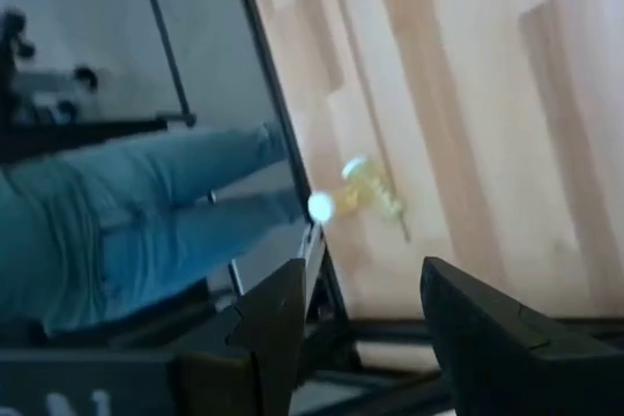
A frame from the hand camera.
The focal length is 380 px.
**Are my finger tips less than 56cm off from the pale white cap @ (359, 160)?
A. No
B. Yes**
B

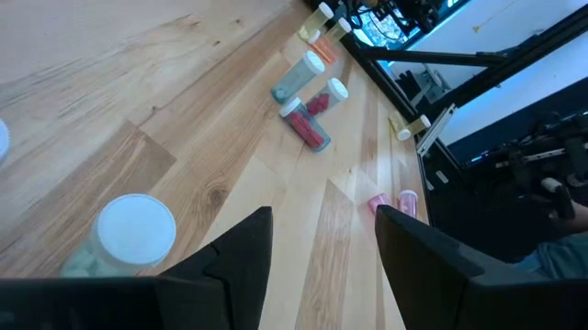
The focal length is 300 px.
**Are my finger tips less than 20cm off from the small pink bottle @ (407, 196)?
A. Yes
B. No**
B

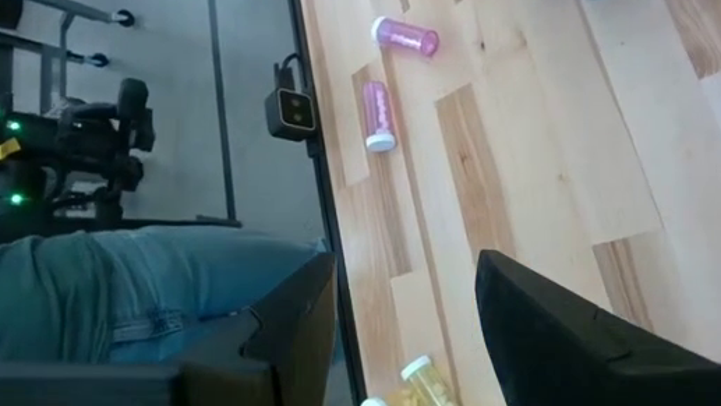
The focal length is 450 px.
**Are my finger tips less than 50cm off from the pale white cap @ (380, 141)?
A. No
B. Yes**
B

